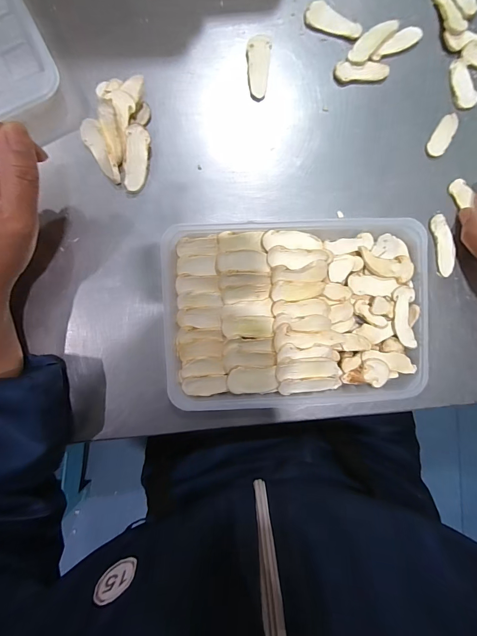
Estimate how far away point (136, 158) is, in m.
0.278
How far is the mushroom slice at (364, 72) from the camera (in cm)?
30.0
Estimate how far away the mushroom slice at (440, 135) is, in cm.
30.6
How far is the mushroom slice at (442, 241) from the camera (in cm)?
31.0
